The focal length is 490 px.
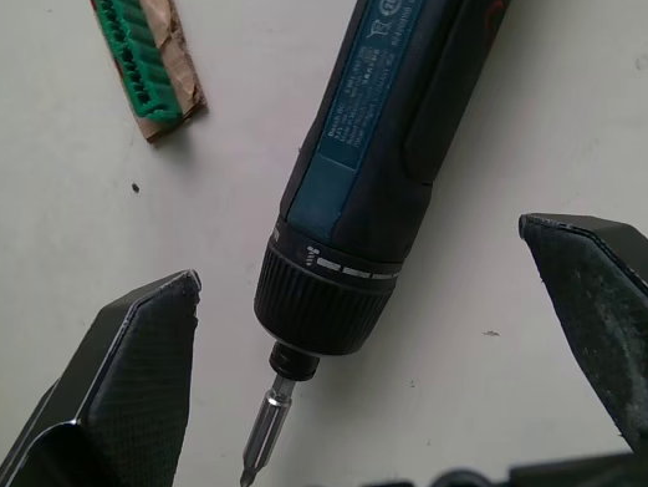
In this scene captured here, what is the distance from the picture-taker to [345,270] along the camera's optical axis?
0.123m

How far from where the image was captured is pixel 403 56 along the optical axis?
0.362 feet

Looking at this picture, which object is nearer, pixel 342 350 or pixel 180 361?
pixel 180 361

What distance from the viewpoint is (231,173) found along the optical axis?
0.513 feet

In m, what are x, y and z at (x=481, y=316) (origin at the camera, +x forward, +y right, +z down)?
(0.144, 0.047, 0.022)

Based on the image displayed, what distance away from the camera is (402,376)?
15.4cm

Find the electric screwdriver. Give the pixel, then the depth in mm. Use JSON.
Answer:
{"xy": [404, 137], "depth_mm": 116}

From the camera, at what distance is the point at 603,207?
132 millimetres

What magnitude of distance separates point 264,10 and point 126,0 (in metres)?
0.041

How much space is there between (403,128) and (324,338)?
0.058m

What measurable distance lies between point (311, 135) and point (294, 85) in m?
0.036

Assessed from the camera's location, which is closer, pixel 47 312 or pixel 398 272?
pixel 398 272

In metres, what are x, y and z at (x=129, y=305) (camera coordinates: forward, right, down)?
(0.079, -0.032, 0.010)

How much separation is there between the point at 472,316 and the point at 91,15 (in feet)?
0.514

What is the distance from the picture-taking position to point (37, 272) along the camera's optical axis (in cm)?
18.5

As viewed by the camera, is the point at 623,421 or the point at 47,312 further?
the point at 47,312

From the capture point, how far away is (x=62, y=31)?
162 mm

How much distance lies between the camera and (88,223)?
175 mm
